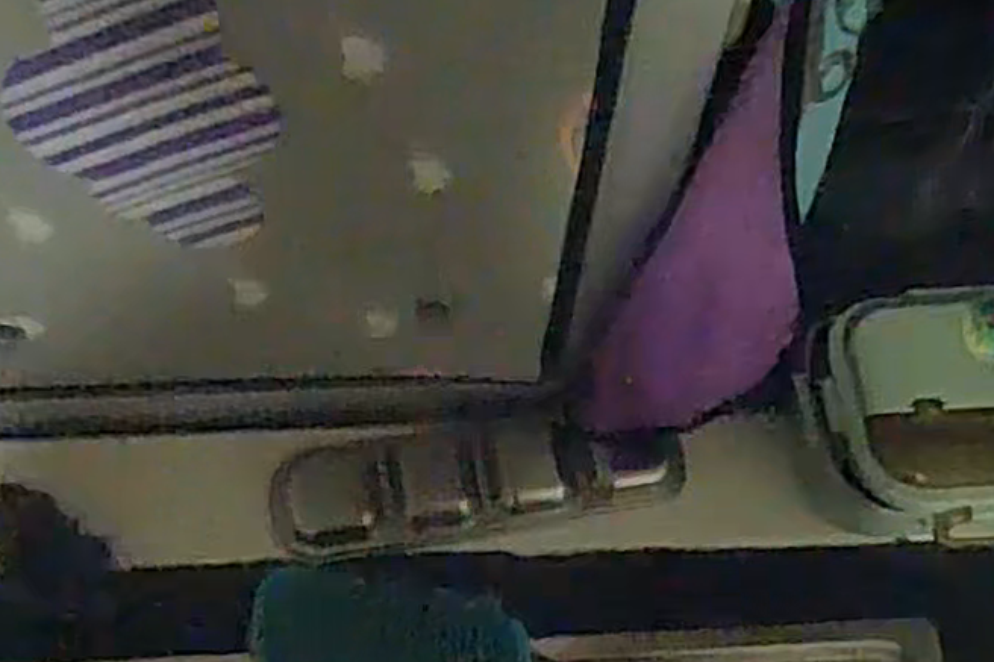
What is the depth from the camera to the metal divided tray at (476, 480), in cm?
67.3
